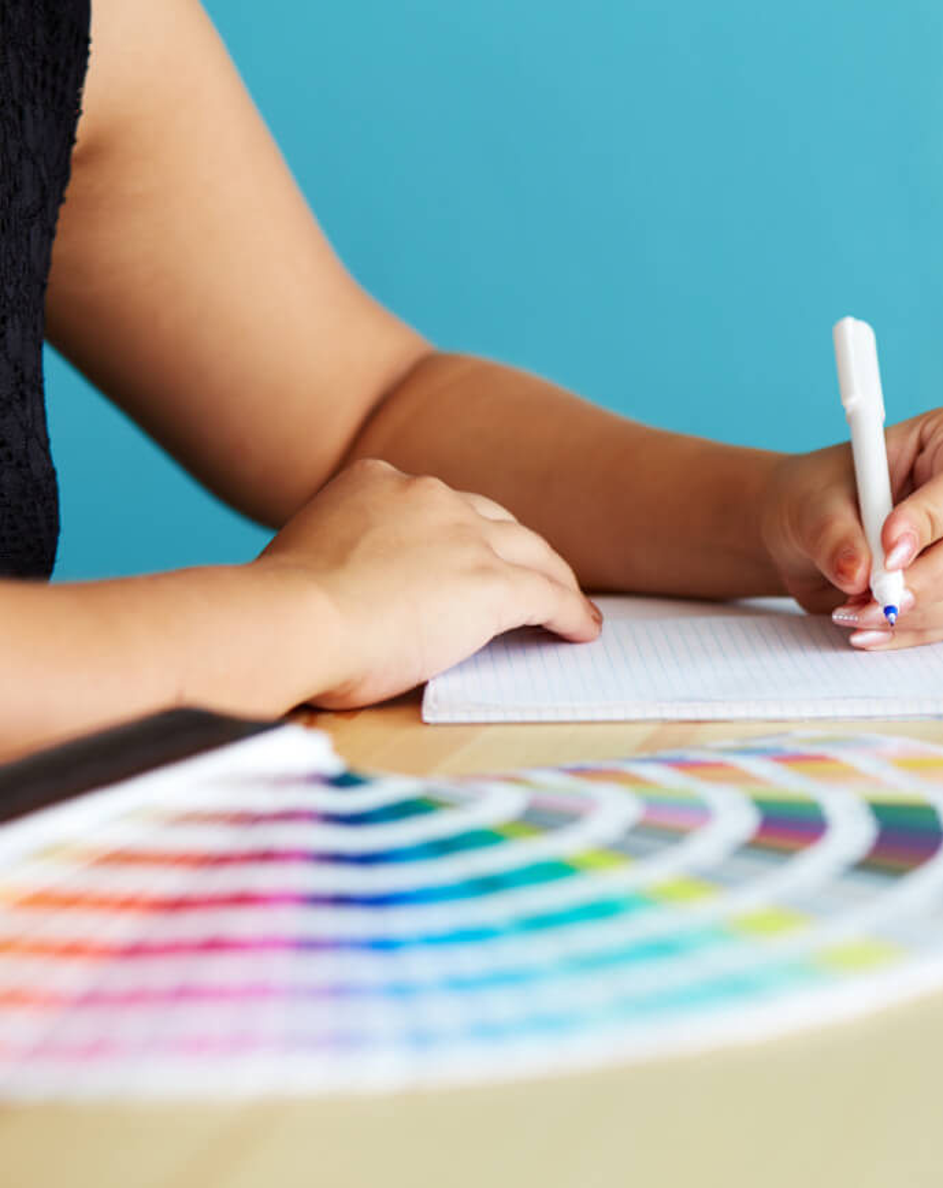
Q1. Tell me the actual length of the white marker pen. Use centimetres. Round it. Reply in plain English.
A1. Roughly 14 centimeters.

Q2. Can you estimate how long the white pen cap is, in centimetres? Round it. Reply in plain English.
A2. I'd say 5 centimeters.

Q3. Where along the depth axis is the white pen cap, counting from the camera, in centimetres? Round it. Reply in plain English.
A3. The depth is 94 centimeters.

